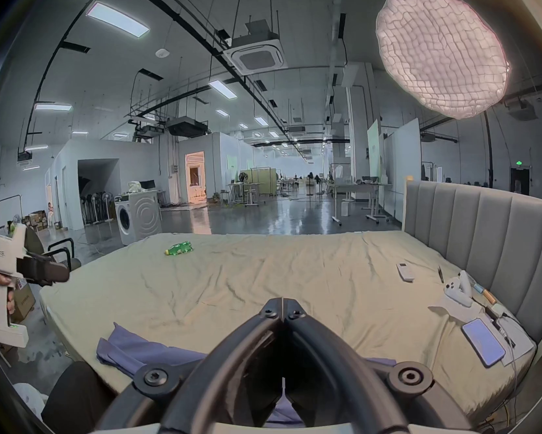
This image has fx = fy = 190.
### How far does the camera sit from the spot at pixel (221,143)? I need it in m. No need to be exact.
7.04 m from the camera.

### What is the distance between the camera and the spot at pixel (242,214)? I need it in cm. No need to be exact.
Looks like 487 cm.

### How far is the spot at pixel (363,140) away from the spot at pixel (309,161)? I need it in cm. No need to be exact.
Best guess: 250 cm.

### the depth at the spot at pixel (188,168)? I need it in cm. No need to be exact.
Maybe 761 cm.

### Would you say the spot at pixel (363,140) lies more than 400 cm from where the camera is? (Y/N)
Y.

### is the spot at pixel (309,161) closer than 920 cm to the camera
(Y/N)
Y.

